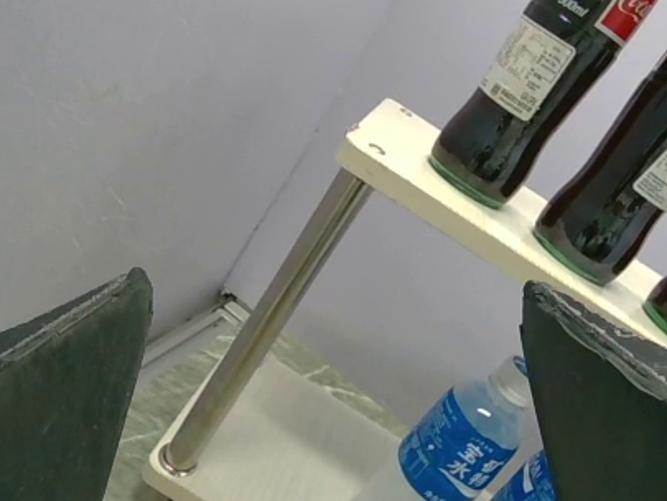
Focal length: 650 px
Q: What is the distance between the camera and the surface at (651,328)?
A: Approx. 39.0 centimetres
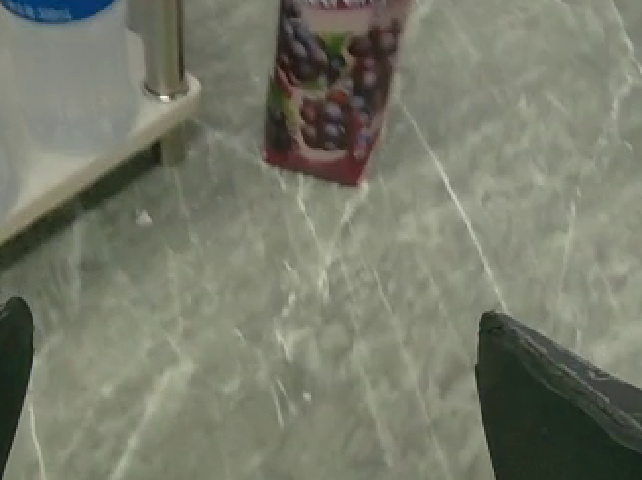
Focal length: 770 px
Q: What is the distance between the camera and the surface at (597,52)?
A: Approx. 66.2 centimetres
